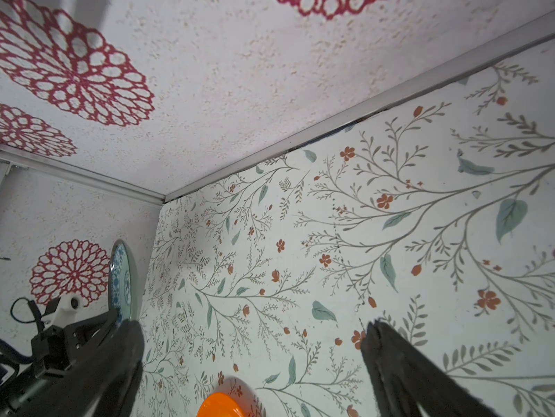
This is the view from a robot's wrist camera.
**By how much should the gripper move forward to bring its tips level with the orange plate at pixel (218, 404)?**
Looks like 110 millimeters.

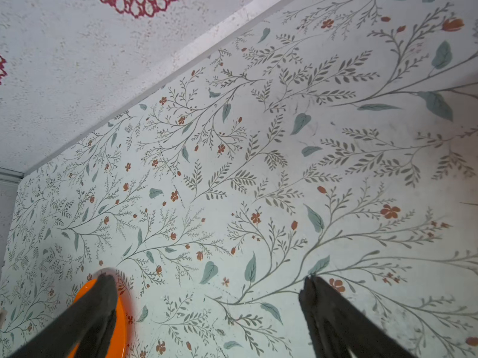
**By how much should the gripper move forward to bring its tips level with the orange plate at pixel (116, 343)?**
Looks like 103 millimeters.

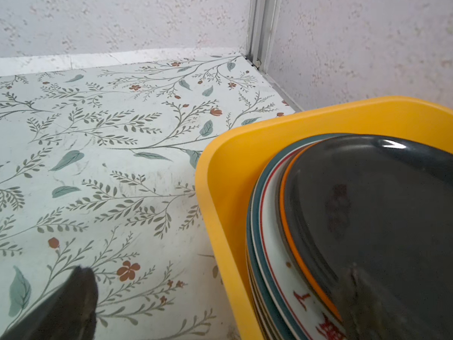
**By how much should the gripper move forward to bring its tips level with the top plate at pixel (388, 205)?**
Looks like 58 millimeters.

